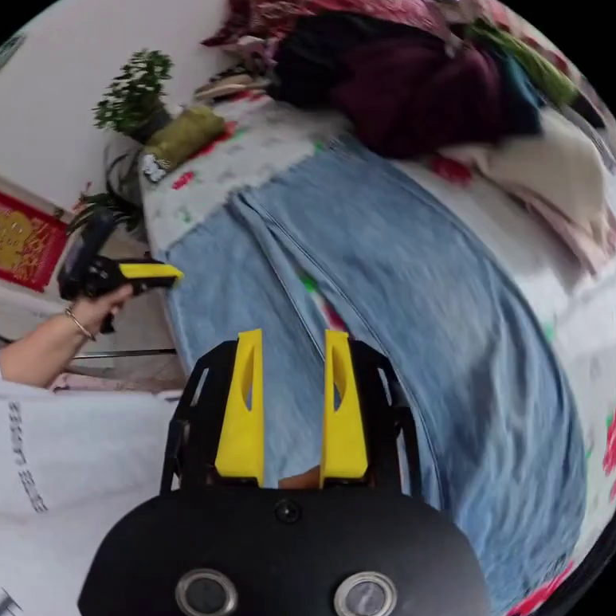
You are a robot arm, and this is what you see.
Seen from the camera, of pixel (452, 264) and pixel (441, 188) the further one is pixel (441, 188).
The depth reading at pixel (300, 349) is 32.7 centimetres.
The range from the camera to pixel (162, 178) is 65.2 centimetres.
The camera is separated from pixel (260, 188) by 47.8 centimetres.
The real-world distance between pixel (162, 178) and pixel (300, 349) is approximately 82.1 centimetres.
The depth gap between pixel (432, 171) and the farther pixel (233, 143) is 22.3 centimetres.
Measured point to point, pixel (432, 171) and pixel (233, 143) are 58.6 centimetres apart.
